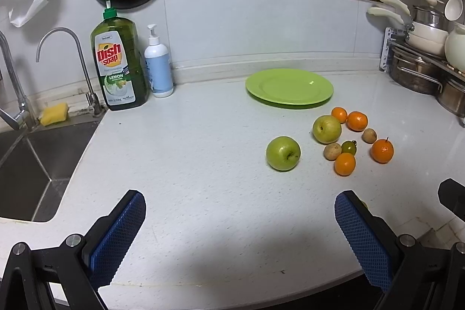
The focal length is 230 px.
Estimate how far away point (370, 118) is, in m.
0.451
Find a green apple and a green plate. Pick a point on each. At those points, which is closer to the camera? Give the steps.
Green apple: pixel (283, 152), depth: about 31.3 cm
Green plate: pixel (280, 86), depth: about 58.6 cm
Depths: 31.3 < 58.6
Closer to the camera: green apple
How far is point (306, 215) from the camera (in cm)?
26.6
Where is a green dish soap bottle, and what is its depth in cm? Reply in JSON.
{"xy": [115, 47], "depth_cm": 43.8}
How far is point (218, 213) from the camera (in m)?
0.276
